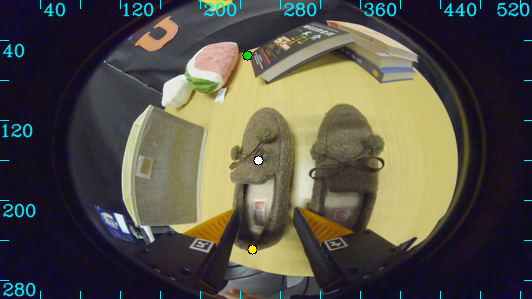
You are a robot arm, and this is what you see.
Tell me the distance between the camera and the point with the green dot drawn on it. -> 38.0 centimeters
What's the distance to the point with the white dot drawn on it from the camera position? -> 15.7 centimeters
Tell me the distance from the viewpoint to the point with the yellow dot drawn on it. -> 12.2 centimeters
